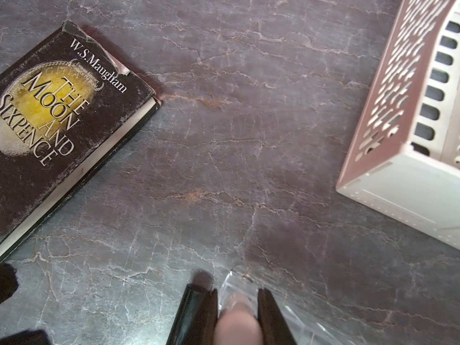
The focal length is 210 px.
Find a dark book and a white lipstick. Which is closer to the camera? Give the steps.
Dark book: pixel (36, 136), depth ≈ 20.5 cm
White lipstick: pixel (239, 337), depth ≈ 7.1 cm
Comparison: 7.1 < 20.5
Answer: white lipstick
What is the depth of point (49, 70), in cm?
22.5
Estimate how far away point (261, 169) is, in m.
0.212
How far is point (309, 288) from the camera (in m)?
0.184
